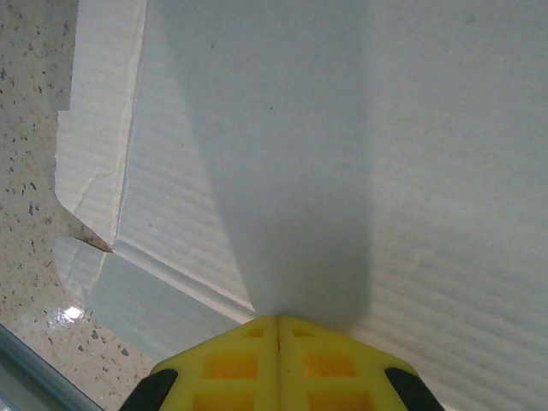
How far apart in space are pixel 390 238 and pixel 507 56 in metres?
0.043

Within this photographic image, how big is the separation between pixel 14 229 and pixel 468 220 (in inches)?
6.72

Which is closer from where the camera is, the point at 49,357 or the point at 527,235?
the point at 527,235

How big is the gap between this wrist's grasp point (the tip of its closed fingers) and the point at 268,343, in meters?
0.021

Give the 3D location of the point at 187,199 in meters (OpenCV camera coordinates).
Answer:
(-0.027, -0.003, 0.101)

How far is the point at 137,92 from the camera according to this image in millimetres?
103

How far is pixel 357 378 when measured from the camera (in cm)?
6.0

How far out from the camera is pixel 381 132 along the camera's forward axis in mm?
75

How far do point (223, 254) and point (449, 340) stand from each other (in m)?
0.061

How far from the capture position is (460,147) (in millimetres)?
69

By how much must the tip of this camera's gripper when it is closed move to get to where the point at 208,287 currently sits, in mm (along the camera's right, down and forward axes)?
(-22, -11, 10)

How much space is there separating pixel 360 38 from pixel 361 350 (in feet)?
0.222

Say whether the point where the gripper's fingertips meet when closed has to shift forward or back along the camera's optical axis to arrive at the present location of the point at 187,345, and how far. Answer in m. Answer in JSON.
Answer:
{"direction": "forward", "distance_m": 0.018}

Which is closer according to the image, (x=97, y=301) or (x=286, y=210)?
(x=286, y=210)

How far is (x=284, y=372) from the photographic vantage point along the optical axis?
6.2cm

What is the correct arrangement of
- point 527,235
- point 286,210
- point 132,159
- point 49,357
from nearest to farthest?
point 527,235, point 286,210, point 132,159, point 49,357

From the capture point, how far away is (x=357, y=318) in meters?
0.084

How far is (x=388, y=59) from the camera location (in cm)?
7.2

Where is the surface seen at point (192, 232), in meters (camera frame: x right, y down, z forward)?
(-0.025, 0.007, 0.102)

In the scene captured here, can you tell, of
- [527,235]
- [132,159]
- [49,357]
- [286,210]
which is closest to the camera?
[527,235]

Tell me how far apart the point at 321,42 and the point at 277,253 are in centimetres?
5.4

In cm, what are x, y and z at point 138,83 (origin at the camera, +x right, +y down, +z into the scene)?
(-4.2, -3.8, 10.2)

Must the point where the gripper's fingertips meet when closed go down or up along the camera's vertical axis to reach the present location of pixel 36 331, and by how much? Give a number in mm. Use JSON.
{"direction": "down", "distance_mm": 21}

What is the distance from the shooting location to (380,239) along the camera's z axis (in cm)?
7.9

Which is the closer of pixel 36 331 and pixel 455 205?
pixel 455 205

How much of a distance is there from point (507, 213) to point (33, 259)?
168 mm

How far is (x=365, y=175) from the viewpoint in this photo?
7.8 centimetres
